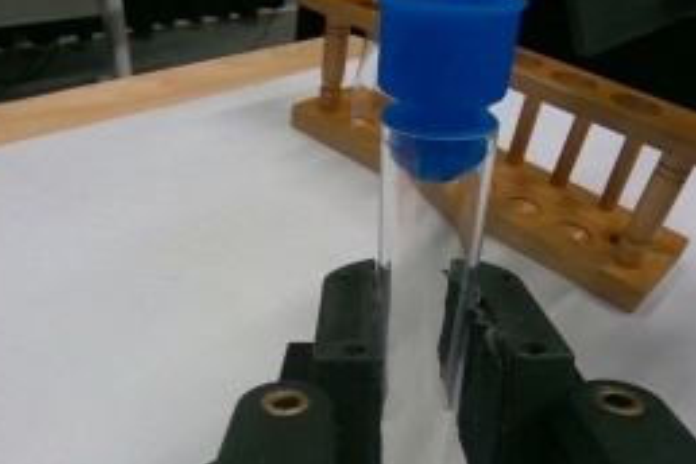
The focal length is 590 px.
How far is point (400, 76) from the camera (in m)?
0.061
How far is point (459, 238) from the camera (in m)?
0.068
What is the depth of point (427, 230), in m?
0.068
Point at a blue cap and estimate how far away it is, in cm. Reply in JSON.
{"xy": [451, 22], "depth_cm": 5.6}
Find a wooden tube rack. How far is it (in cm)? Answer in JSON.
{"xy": [605, 244], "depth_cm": 29.9}
